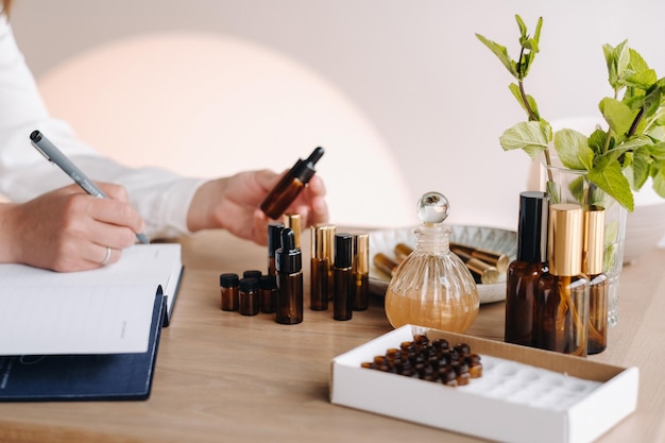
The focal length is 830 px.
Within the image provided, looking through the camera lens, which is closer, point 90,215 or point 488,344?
point 488,344

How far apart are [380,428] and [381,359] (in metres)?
0.07

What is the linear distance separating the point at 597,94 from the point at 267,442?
1.82 m

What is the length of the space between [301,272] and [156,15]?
6.22ft

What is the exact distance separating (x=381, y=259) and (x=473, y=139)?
4.38 feet

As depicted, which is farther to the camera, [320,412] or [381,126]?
[381,126]

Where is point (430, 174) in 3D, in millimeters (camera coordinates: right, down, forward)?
(290, -138, 2461)

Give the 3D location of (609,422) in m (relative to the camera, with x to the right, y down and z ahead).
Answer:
(0.23, 0.16, 0.68)

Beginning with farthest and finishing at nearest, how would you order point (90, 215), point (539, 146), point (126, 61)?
point (126, 61)
point (90, 215)
point (539, 146)

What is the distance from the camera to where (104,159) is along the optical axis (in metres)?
1.47

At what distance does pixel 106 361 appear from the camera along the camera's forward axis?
0.81 metres

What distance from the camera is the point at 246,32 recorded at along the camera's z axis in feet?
8.35

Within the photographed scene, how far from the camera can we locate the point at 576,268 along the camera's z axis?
2.59ft

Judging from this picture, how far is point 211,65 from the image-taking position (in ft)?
8.55

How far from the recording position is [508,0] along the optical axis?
2.26 metres

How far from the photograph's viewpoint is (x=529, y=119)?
2.92 feet

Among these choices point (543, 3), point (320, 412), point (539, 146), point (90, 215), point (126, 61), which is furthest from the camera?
point (126, 61)

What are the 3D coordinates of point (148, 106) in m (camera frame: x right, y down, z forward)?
(-0.60, -0.37, 2.71)

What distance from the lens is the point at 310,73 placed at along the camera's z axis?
2.52 metres

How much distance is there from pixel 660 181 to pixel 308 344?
1.30 feet

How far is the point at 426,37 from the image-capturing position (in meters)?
2.37

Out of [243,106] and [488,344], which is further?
[243,106]

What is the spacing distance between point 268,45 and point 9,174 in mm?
1227
